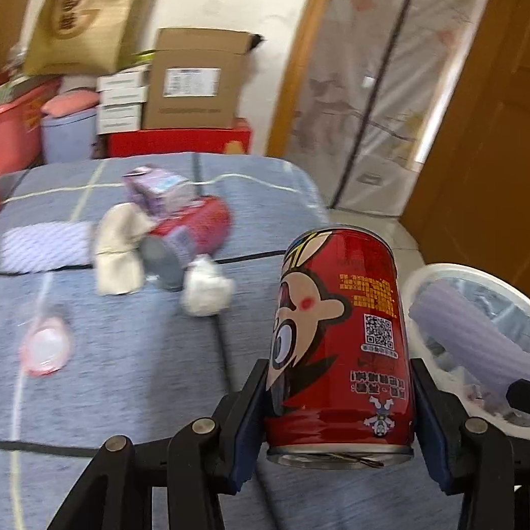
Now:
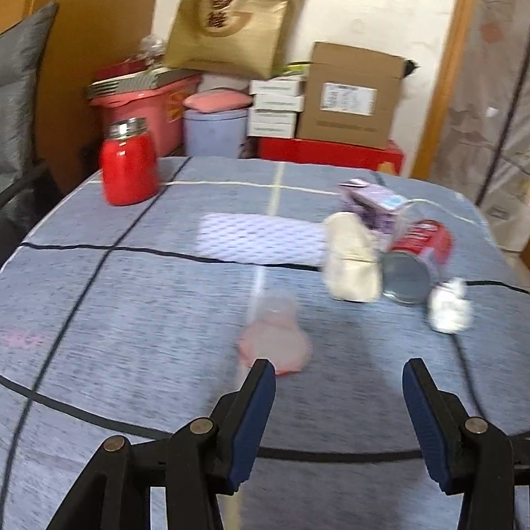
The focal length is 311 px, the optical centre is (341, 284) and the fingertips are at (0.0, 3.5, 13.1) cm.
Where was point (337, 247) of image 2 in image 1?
[99, 242]
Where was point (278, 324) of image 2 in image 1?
[51, 327]
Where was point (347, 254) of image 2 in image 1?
[101, 248]
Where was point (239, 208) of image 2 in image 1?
[50, 215]
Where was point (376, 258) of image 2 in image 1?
[130, 247]
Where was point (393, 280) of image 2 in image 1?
[154, 267]
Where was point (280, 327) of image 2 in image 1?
[52, 329]
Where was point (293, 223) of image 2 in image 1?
[62, 226]
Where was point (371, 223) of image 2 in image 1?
[150, 209]
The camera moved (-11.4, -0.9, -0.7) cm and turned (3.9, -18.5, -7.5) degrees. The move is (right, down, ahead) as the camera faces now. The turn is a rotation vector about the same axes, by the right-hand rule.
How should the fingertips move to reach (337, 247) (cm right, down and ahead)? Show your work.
In image 1: (99, 242)
Lens distortion: too large to triangulate
Depth by eye ~ 24.8 cm
Right of the camera = (x - centre x) * depth / focal length = (337 - 341) * 24.8 / 311 = -0.3 cm
Down from the camera = (y - centre y) * depth / focal length = (247 - 284) * 24.8 / 311 = -3.0 cm
From the fingertips = (right, down, depth) - fingertips = (-0.3, -3.0, 24.8) - (0.0, 3.5, 13.1) = (-0.3, -6.5, 11.7) cm
If I closed now, would that point be between the fingertips? no
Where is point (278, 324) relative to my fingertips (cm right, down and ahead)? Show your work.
In image 1: (51, 327)
Lens distortion: too large to triangulate
Depth by eye ~ 21.8 cm
Right of the camera = (x - centre x) * depth / focal length = (278 - 341) * 21.8 / 311 = -4.4 cm
Down from the camera = (y - centre y) * depth / focal length = (324 - 284) * 21.8 / 311 = 2.8 cm
From the fingertips = (right, down, depth) - fingertips = (-4.4, 2.8, 21.8) - (0.0, 3.5, 13.1) = (-4.4, -0.7, 8.7) cm
If I closed now, would that point be between the fingertips? no
